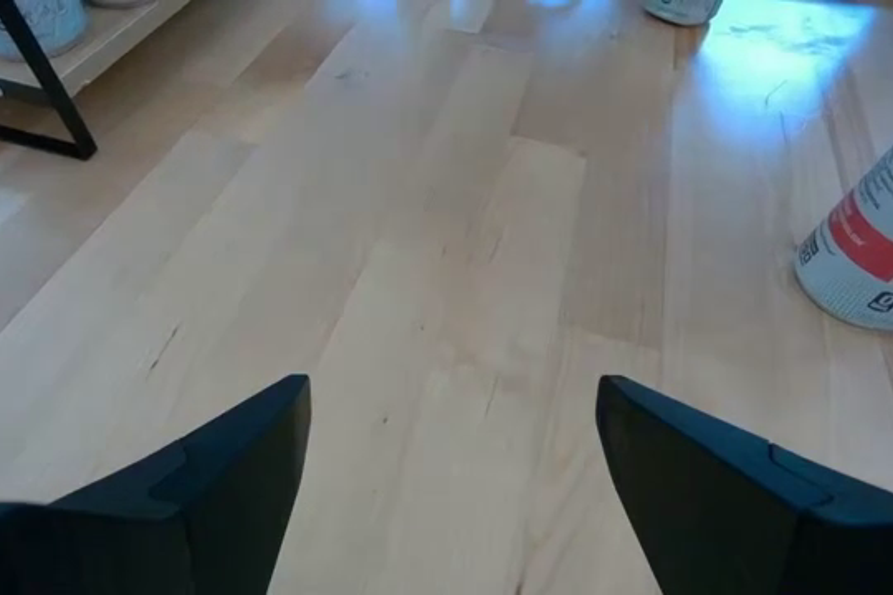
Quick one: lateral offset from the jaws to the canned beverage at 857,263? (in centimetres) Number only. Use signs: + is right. 18.2
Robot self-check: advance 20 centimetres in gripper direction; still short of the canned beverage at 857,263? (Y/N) N
